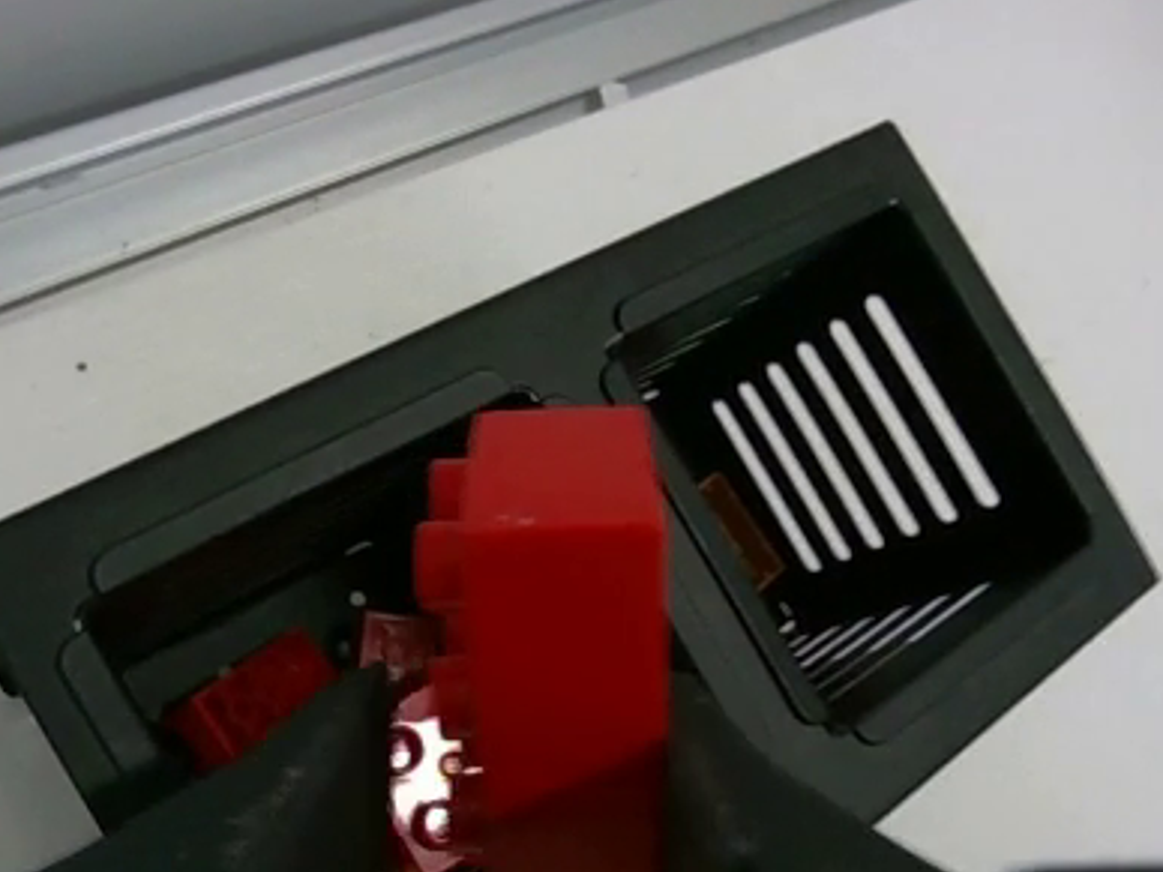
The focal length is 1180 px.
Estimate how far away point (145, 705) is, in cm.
25.4
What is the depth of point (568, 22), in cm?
39.7
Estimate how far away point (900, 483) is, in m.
0.265
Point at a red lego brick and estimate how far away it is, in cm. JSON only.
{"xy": [544, 540], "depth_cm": 11.4}
